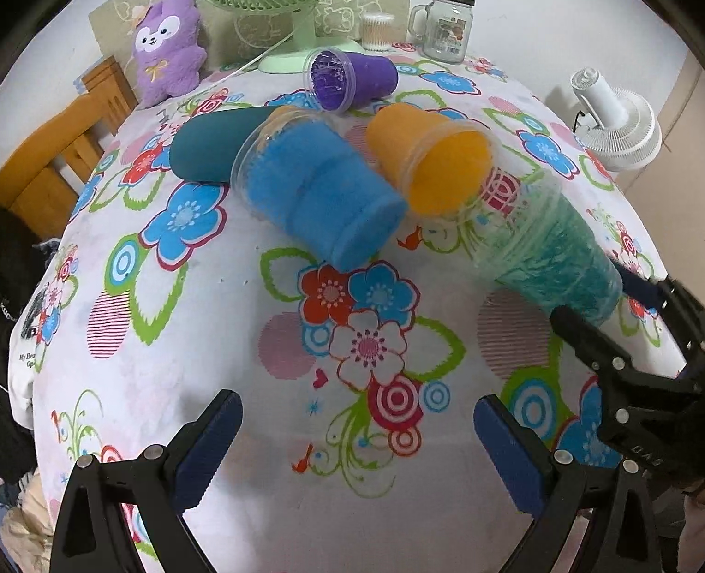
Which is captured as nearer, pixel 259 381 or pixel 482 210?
pixel 259 381

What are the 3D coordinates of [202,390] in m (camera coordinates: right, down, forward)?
(-0.087, 0.058, 0.138)

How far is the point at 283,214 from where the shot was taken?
13.9 cm

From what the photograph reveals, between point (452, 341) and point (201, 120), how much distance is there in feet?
0.81

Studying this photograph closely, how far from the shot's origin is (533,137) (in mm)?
252

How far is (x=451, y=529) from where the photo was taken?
0.334ft

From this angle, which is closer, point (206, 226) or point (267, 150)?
point (267, 150)

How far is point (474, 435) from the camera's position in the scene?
126 mm

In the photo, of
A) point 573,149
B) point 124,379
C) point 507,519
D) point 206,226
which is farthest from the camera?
point 573,149

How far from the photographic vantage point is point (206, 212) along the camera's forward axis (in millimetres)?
197

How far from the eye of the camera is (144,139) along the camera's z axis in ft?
0.90

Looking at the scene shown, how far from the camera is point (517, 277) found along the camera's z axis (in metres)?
0.13

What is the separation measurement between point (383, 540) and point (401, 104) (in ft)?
0.90

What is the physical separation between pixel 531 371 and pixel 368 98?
0.28 metres

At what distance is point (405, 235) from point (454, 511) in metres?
0.17

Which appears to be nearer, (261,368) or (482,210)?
(261,368)

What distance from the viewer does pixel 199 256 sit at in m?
0.18

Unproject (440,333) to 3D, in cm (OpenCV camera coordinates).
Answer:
(5.0, 2.6, 15.2)

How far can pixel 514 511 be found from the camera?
10.2cm

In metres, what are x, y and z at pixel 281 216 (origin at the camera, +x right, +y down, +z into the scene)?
(-0.037, -0.037, 0.141)

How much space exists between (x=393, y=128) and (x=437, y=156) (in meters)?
0.04

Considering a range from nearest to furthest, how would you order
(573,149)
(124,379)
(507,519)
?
(507,519), (124,379), (573,149)

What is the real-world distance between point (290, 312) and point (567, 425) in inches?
7.34
